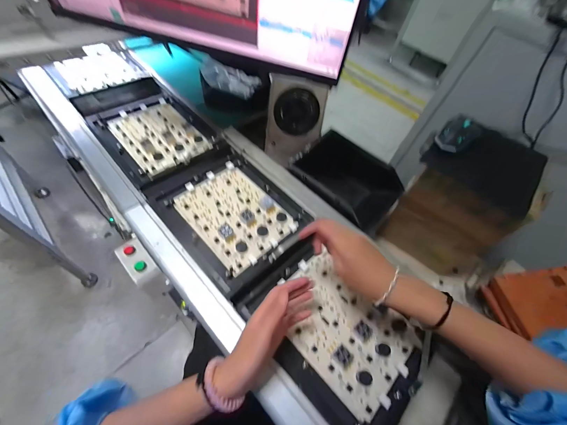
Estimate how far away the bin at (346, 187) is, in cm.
59.8
